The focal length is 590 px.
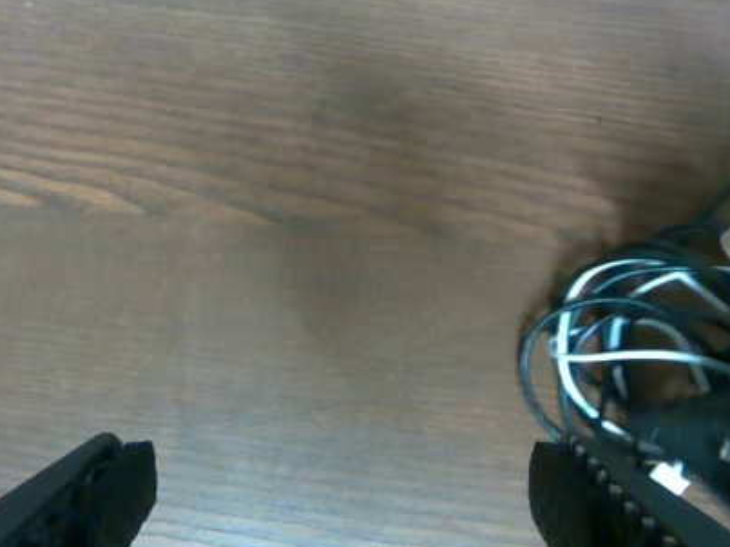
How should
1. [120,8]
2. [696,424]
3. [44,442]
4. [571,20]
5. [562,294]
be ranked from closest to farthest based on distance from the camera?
[696,424] → [44,442] → [562,294] → [120,8] → [571,20]

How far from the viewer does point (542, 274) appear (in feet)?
1.138

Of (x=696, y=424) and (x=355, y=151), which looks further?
(x=355, y=151)

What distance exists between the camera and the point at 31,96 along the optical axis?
34.9 centimetres

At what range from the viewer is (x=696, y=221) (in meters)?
0.364

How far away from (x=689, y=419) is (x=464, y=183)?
17.2 centimetres

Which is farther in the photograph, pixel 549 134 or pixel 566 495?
pixel 549 134

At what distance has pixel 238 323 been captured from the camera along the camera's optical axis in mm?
325

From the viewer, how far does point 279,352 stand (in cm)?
32.3

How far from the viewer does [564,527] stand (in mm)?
96

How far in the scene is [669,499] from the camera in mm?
74

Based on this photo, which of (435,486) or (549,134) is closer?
(435,486)

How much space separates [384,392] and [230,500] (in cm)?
9.8

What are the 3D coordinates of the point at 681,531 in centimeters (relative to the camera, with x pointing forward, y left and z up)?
(6.6, -3.5, -2.9)

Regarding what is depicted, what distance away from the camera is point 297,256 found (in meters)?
0.337

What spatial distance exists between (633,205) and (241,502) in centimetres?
28.4

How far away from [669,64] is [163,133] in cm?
33.0

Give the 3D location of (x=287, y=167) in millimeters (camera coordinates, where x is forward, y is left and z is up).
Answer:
(350, 47, 63)

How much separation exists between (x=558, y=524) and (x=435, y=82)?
320 millimetres

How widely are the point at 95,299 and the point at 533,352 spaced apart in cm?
24.7

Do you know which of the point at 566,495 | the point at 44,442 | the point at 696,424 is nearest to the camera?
the point at 566,495

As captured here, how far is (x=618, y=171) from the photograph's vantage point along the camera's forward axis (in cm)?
36.8

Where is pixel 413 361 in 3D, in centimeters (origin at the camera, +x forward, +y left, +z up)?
(32.8, -2.7, -4.8)
